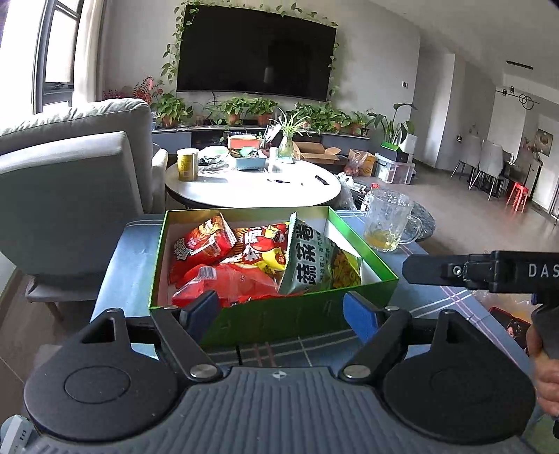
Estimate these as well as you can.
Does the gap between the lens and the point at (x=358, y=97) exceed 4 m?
no

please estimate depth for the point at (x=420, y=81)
In camera coordinates, the point at (x=420, y=81) has a depth of 3.0 m.

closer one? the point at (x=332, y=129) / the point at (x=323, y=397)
Of the point at (x=332, y=129) and the point at (x=323, y=397), the lower depth value goes to the point at (x=323, y=397).

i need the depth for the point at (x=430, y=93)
Looking through the camera, the point at (x=430, y=93) is about 3.1 m away.

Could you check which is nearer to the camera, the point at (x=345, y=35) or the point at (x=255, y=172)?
The nearer to the camera, of the point at (x=345, y=35) and the point at (x=255, y=172), is the point at (x=255, y=172).

